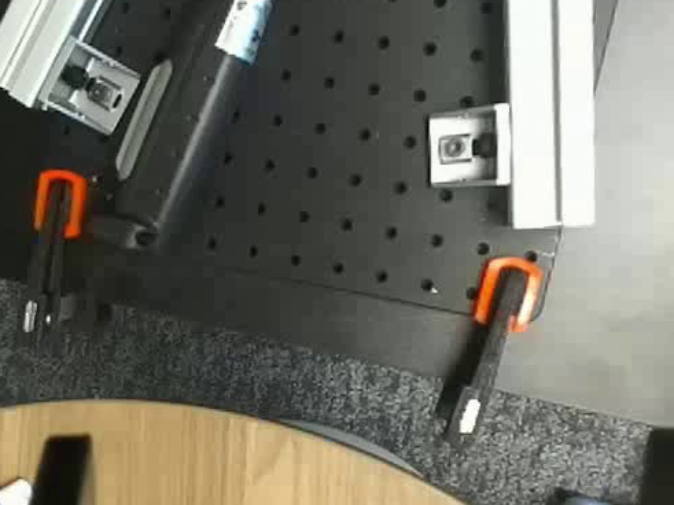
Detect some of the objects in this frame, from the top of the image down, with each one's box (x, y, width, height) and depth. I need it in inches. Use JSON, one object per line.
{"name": "orange black spring clamp", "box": [22, 170, 67, 170], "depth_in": 23.7}
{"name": "orange black spring clamp", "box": [438, 257, 107, 188], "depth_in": 21.2}

